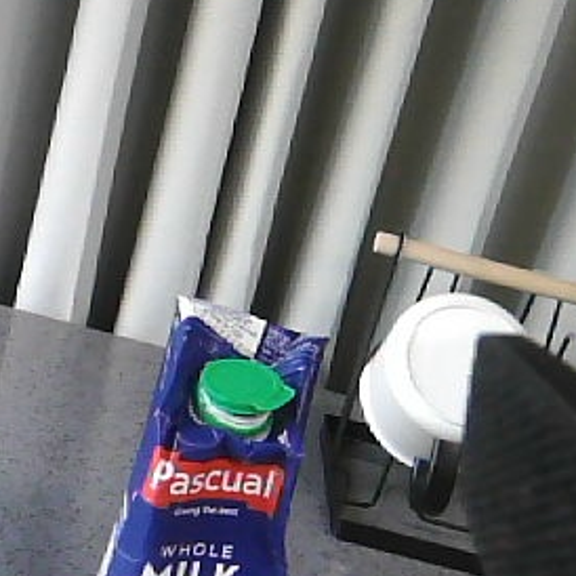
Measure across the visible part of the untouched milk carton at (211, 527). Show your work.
Actual size ≈ 6.0 cm
Endpoints: (124, 502), (282, 549)
Apparent size = √((282 − 124)² + (549 − 502)²) = 165 px
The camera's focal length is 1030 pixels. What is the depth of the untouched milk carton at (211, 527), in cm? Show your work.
Depth = focal length × actual size / apparent size = 1030 × 6.0 / 165 = 37.5 cm
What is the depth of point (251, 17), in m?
0.764
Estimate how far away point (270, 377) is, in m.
0.385
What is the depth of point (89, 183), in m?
0.809
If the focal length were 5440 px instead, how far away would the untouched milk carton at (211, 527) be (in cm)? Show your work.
Depth = focal length × actual size / apparent size = 5440 × 6.0 / 165 = 197.8 cm
